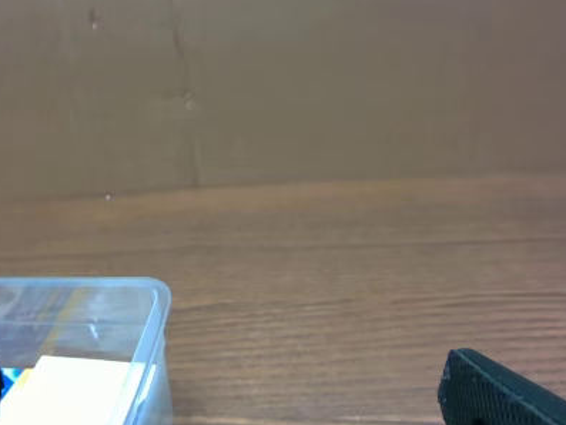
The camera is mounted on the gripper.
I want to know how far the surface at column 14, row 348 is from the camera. Approximately 11.8 inches.
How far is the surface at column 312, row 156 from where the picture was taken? 24.2 inches from the camera.
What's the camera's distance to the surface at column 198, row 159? I'd estimate 24.0 inches.
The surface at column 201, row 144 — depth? Its depth is about 23.6 inches.
